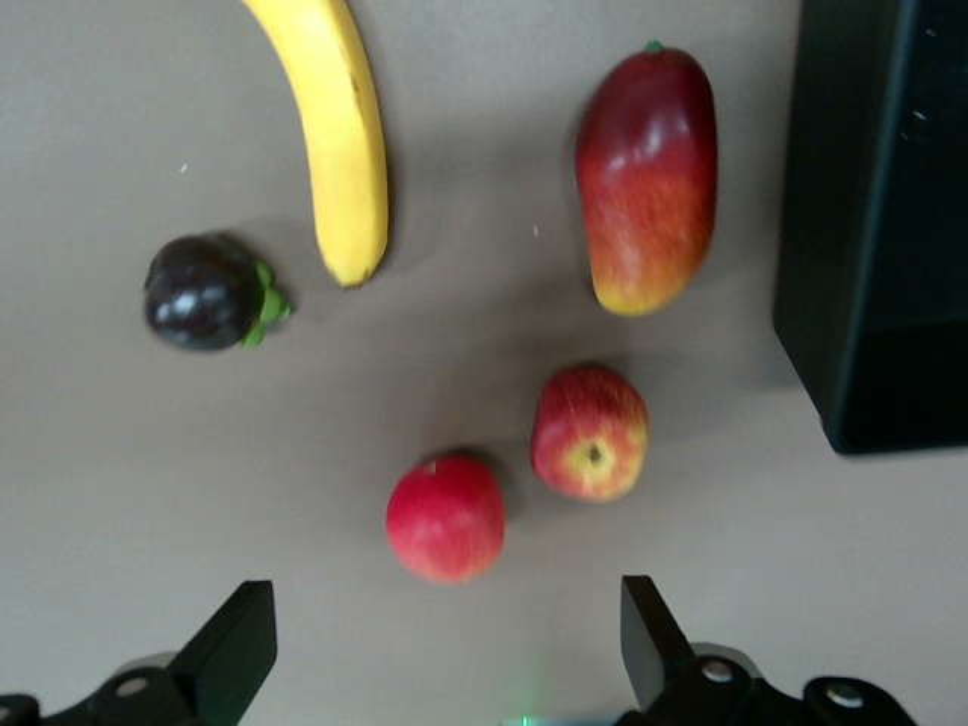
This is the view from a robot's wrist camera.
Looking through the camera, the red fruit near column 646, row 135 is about 23.9 centimeters away.
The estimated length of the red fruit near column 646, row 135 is 11.6 centimeters.
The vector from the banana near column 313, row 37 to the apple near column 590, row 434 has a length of 22.8 centimeters.
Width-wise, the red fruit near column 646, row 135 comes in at 6.0 centimeters.
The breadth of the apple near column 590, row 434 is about 6.1 centimeters.
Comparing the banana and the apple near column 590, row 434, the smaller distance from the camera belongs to the banana.
